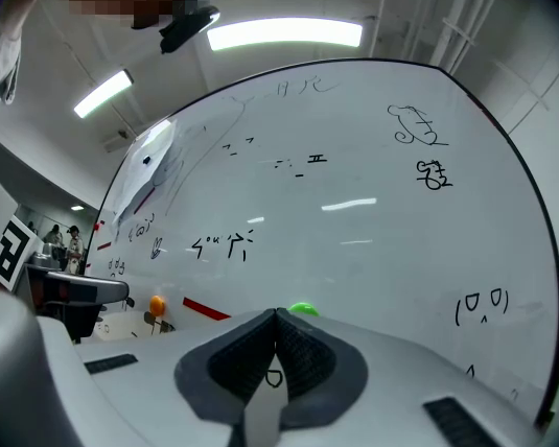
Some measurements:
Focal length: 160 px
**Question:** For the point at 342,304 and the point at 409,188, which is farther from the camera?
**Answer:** the point at 409,188

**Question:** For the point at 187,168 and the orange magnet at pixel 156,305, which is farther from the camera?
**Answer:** the point at 187,168

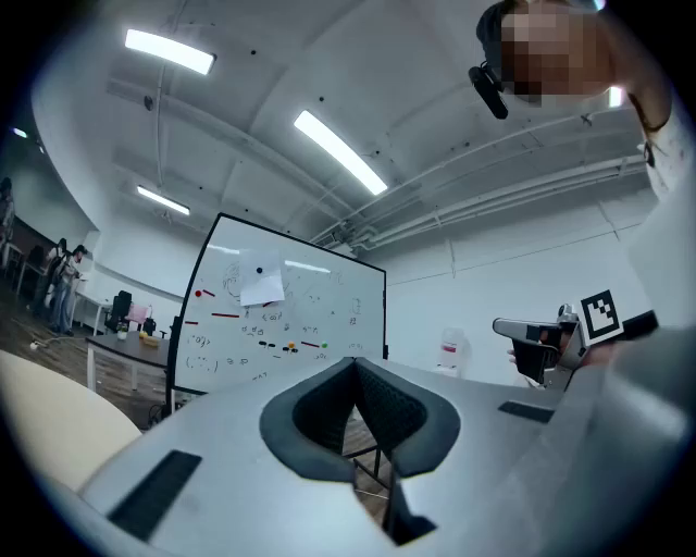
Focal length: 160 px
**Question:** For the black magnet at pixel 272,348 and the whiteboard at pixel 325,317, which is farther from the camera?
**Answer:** the whiteboard

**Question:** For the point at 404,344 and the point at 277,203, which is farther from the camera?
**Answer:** the point at 277,203

